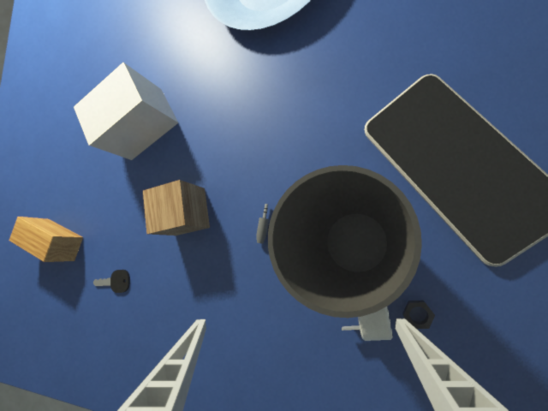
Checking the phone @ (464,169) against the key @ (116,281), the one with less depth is the phone.
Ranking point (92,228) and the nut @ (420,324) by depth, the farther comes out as point (92,228).
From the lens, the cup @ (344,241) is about 266mm away.
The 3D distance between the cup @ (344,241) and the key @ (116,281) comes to 254mm.
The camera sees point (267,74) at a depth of 317mm.
